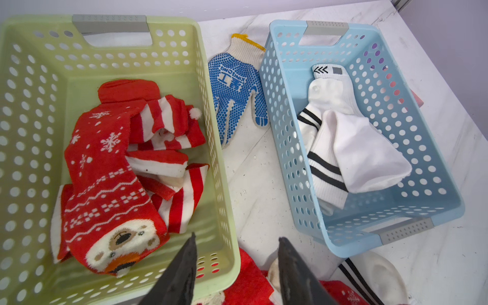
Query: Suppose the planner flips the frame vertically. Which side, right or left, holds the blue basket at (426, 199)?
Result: right
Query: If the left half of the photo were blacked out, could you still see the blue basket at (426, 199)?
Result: yes
